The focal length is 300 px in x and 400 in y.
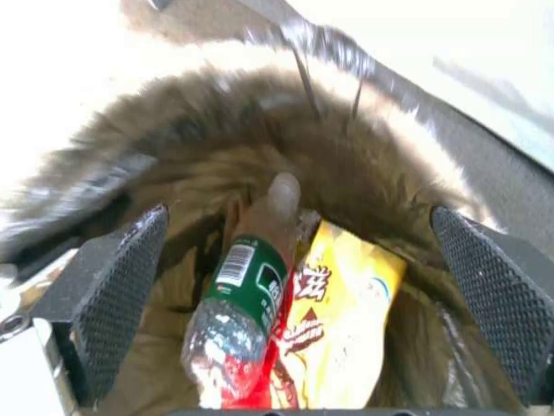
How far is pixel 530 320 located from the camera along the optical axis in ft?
0.254

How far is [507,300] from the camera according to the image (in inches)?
3.32

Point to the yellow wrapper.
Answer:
(339, 322)

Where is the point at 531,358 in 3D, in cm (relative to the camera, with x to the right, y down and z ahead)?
(6.6, 2.9, 7.7)

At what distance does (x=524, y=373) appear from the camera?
7.9 centimetres

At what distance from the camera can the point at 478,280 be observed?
0.315 ft

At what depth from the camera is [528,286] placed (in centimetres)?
7.8

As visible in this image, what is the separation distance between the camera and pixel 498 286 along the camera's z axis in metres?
0.088

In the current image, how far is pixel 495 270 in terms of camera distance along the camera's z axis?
0.291 feet

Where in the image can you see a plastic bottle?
(247, 291)

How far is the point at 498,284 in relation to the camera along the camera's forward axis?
0.287 ft

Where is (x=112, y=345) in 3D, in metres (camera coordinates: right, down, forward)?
(-0.045, 0.028, 0.081)
